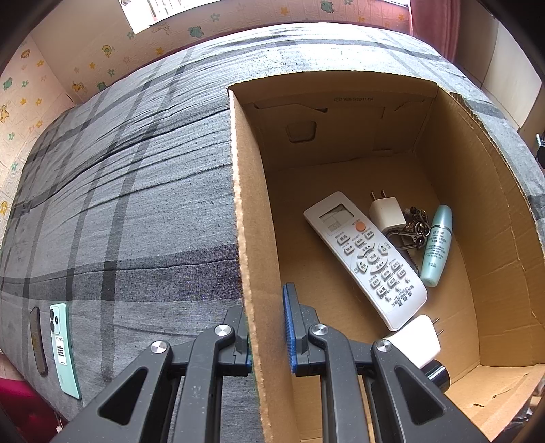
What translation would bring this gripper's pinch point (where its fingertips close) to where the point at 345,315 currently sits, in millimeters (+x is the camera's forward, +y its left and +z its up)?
(32, -66, -33)

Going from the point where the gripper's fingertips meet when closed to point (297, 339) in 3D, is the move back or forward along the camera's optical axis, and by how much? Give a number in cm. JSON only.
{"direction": "back", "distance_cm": 5.6}

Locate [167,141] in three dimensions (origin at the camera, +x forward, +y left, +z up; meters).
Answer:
(0.300, 0.172, 0.160)

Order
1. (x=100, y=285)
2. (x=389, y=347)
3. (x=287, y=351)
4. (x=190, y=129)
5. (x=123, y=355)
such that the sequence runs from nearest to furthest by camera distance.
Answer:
(x=389, y=347), (x=287, y=351), (x=123, y=355), (x=100, y=285), (x=190, y=129)

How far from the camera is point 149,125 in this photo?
336 mm

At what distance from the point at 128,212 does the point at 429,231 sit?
1.205ft

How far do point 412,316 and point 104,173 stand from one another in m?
0.503

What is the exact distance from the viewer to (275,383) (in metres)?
0.071

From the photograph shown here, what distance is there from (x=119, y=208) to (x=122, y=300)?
5.48 inches

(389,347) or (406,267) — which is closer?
(389,347)

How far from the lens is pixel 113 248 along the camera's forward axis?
0.228m

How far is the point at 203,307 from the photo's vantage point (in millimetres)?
184

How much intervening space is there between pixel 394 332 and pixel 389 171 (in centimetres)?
17.5

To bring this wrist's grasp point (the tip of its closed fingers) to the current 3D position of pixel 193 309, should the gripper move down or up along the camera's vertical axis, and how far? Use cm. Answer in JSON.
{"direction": "down", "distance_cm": 3.6}

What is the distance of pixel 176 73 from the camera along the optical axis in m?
0.416

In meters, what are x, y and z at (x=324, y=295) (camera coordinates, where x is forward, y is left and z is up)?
(0.172, -0.048, -0.051)

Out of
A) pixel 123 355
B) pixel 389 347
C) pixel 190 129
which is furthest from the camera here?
pixel 190 129

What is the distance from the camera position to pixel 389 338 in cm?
13.0

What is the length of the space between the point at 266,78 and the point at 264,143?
69 mm

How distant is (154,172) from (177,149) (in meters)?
0.051

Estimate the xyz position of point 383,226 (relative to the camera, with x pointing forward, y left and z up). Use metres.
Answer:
(0.164, -0.100, 0.008)

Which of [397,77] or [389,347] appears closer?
[389,347]

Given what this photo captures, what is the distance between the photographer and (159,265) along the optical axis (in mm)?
209

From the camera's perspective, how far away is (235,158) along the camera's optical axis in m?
0.101

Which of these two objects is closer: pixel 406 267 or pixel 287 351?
pixel 287 351

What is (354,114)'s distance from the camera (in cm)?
16.7

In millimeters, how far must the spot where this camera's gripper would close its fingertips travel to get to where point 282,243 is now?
72
